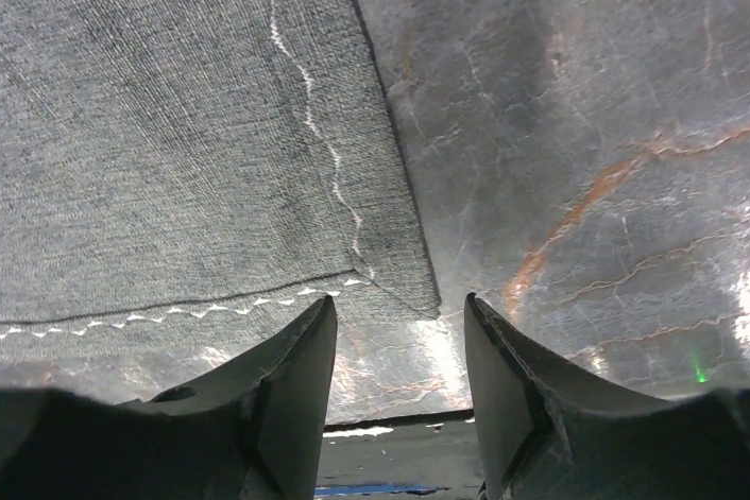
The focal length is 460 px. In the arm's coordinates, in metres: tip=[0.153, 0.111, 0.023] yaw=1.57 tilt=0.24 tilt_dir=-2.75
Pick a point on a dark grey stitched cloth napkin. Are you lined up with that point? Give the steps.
Dark grey stitched cloth napkin: pixel (183, 190)
Where the gripper would land: (405, 268)
Error right in the picture ≈ -0.075 m
Error up in the picture ≈ 0.029 m
Picture right, in the arm's axes = (cos(yaw), sin(yaw)) = (cos(1.57), sin(1.57)) = (0.001, 1.000)
Picture up, in the arm's axes = (-sin(yaw), cos(yaw)) = (-1.000, 0.001)
Move = error right · picture right + error up · picture up = -0.075 · (0.001, 1.000) + 0.029 · (-1.000, 0.001) = (-0.029, -0.075) m
New position = tip + move = (0.153, 0.111) + (-0.029, -0.075) = (0.124, 0.036) m
Length of the move = √((-0.029)² + (-0.075)²) = 0.080 m
Lined up (within 0.02 m)? 0.080 ≥ 0.02, so no
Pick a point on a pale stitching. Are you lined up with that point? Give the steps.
Pale stitching: pixel (242, 312)
Where the gripper would land: (405, 268)
Error right in the picture ≈ -0.068 m
Error up in the picture ≈ -0.029 m
Picture right, in the arm's axes = (cos(yaw), sin(yaw)) = (cos(1.57), sin(1.57)) = (0.001, 1.000)
Picture up, in the arm's axes = (-sin(yaw), cos(yaw)) = (-1.000, 0.001)
Move = error right · picture right + error up · picture up = -0.068 · (0.001, 1.000) + (-0.029) · (-1.000, 0.001) = (0.029, -0.068) m
New position = tip + move = (0.153, 0.111) + (0.029, -0.068) = (0.182, 0.043) m
Length of the move = √(0.029² + (-0.068)²) = 0.074 m
Lined up (within 0.02 m)? 0.074 ≥ 0.02, so no
